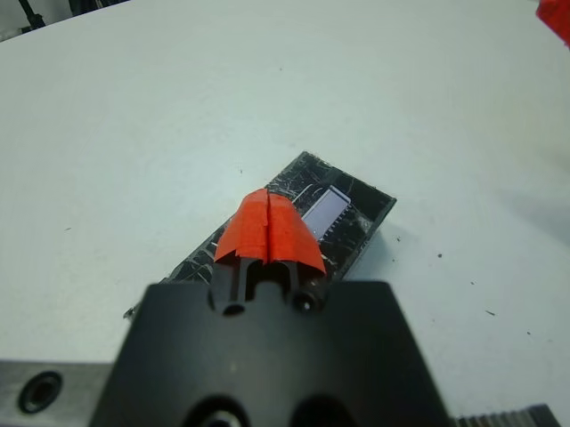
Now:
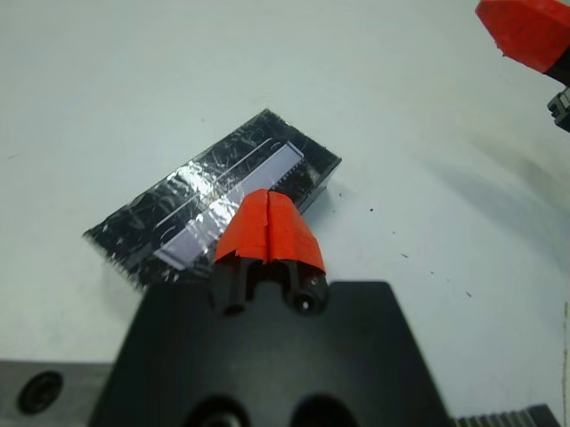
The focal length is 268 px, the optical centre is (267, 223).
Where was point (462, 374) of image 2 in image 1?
out of view
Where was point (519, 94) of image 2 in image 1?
out of view
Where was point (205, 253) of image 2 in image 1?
hidden
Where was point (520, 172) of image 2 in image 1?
out of view
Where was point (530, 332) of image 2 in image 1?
out of view
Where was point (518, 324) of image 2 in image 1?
out of view
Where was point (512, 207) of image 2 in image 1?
out of view
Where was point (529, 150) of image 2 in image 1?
out of view
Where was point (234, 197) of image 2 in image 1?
hidden
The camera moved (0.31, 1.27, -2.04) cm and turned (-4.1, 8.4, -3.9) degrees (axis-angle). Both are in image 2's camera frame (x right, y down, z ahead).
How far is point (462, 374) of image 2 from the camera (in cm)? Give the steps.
Same point in image 1: out of view, so can't triangulate
Depth ≈ 12.2 cm
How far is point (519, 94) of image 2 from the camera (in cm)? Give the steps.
Same point in image 1: out of view, so can't triangulate
Depth ≈ 28.1 cm
